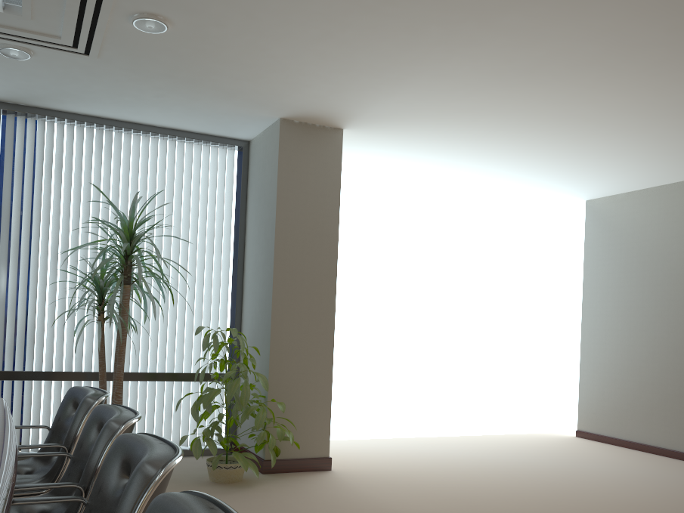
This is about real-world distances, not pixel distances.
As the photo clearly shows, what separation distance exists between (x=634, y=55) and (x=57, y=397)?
17.0ft

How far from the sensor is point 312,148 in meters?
5.94

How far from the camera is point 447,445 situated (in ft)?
24.1

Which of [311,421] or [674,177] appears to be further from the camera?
[674,177]

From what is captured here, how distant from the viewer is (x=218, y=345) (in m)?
5.18

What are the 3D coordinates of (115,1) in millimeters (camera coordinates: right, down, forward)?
(-1274, -1422, 3854)

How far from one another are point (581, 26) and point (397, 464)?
4022 millimetres

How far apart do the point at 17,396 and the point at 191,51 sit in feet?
10.8

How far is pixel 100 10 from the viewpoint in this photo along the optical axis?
3944 mm

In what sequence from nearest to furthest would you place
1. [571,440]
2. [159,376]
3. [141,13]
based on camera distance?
[141,13]
[159,376]
[571,440]

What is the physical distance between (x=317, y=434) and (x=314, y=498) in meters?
0.99

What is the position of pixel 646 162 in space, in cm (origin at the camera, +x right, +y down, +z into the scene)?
(303, -92, 683)

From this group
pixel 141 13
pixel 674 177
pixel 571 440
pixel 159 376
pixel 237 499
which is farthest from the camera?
pixel 571 440

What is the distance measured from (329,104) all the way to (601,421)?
17.5 ft

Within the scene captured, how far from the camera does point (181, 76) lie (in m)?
4.95

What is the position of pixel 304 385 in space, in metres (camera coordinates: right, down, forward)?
(-0.32, 1.13, 5.73)

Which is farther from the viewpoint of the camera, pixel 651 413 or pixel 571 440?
pixel 571 440

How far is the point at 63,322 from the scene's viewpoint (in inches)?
228

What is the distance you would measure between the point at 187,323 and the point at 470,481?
9.71 feet

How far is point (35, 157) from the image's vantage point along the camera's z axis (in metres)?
5.87

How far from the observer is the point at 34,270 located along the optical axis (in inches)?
226

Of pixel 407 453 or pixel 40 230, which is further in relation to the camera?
pixel 407 453

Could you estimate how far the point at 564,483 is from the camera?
5696 mm
